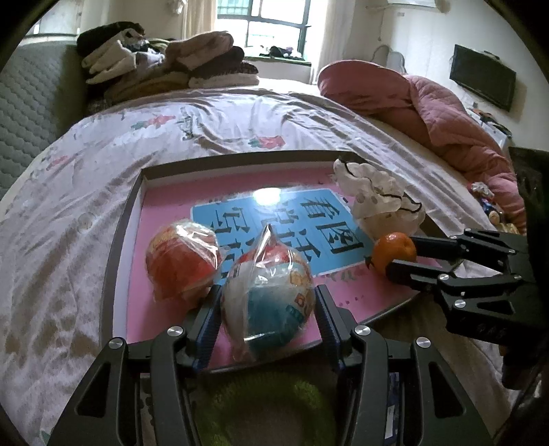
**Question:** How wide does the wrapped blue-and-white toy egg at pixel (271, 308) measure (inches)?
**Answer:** Looks like 1.8 inches.

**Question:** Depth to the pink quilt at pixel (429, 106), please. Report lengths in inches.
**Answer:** Estimated at 19.5 inches.

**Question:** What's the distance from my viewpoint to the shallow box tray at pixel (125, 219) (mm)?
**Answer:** 160 millimetres from the camera.

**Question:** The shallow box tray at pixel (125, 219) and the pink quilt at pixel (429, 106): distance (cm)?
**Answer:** I get 90.3 centimetres.

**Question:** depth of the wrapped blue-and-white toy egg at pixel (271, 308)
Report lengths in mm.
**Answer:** About 92 millimetres.

